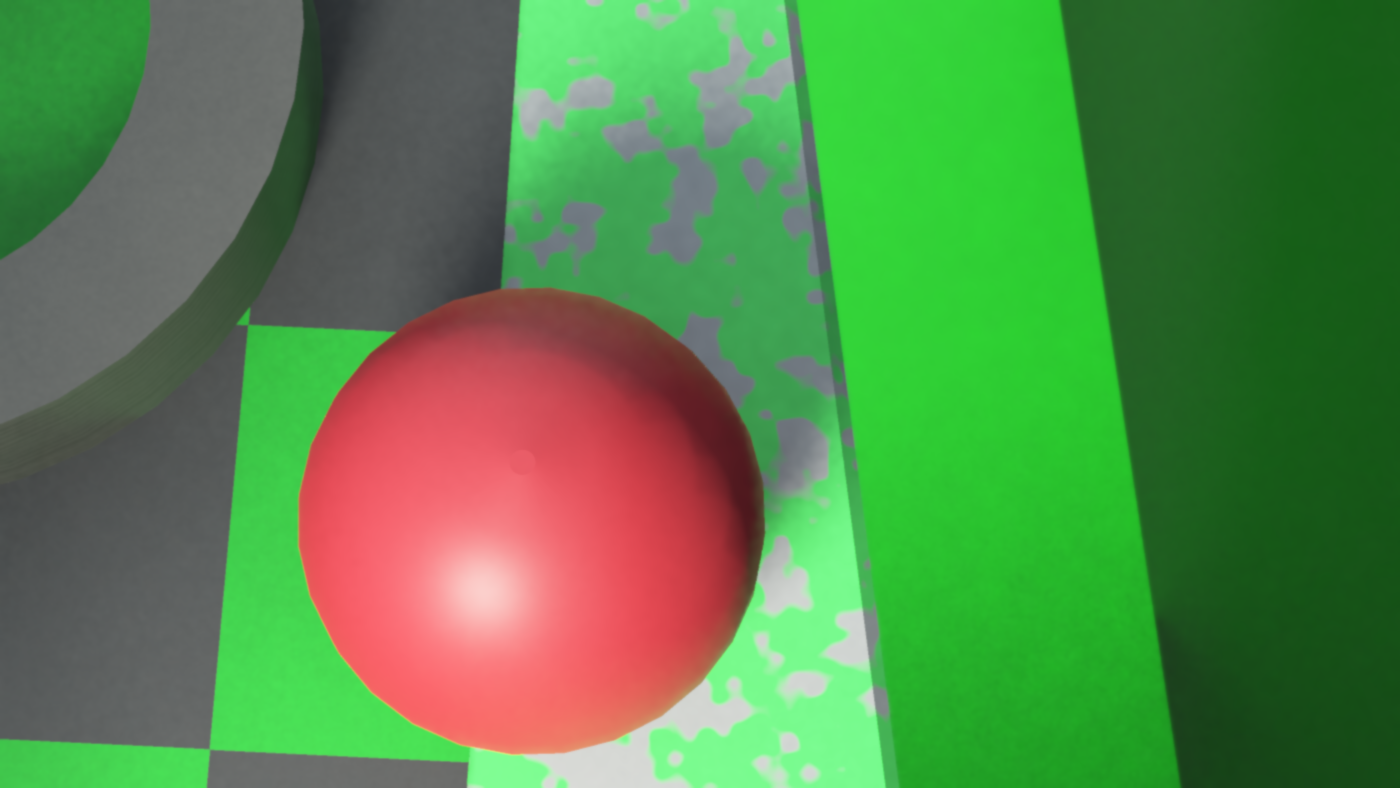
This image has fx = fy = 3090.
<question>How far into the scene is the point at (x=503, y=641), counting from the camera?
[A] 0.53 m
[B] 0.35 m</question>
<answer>B</answer>
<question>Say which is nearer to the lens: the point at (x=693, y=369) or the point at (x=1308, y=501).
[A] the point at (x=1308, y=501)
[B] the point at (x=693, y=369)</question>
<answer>B</answer>
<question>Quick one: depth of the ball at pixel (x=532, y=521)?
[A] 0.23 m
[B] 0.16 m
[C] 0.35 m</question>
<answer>C</answer>
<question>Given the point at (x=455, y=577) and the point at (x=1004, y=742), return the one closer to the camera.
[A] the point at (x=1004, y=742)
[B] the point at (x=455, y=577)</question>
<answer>B</answer>
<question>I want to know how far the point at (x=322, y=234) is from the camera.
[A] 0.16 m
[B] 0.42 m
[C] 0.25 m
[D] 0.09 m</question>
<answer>B</answer>
